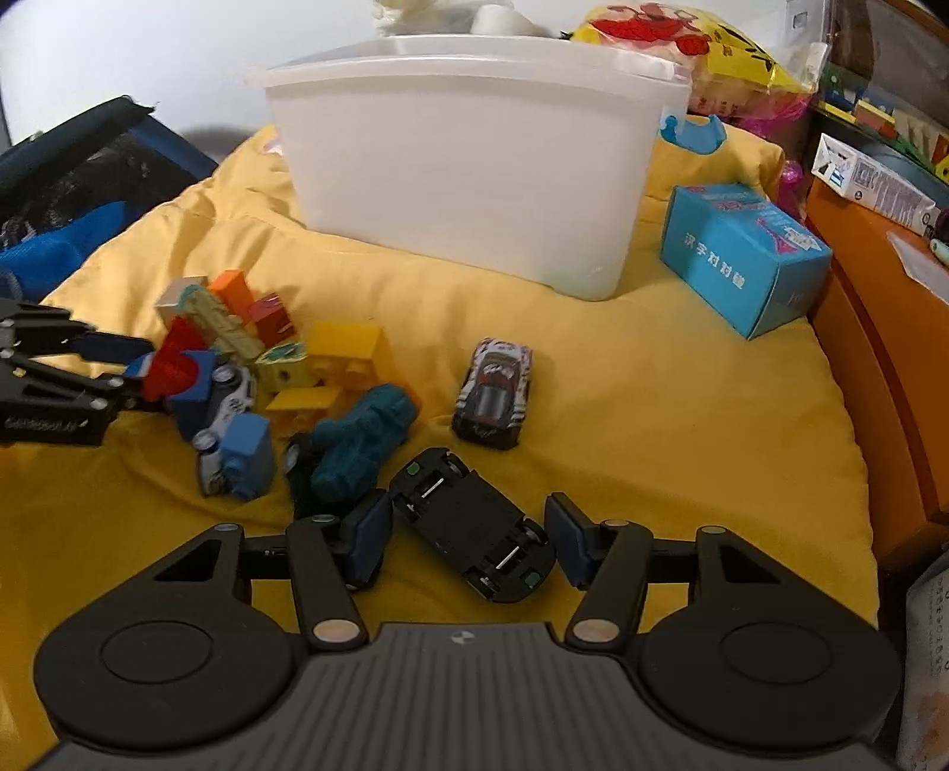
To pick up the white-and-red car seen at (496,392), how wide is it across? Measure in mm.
The white-and-red car seen at (496,392): about 27 mm.
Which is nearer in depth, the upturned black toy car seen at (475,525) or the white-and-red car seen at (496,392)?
It's the upturned black toy car.
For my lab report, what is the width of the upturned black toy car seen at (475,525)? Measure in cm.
I'd estimate 2.6 cm.
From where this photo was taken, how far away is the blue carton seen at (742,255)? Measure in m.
0.209 m or so.
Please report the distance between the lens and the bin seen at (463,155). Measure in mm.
It's roughly 195 mm from the lens.
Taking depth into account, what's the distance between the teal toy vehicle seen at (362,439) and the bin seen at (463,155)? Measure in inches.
Best guess: 5.8 in.
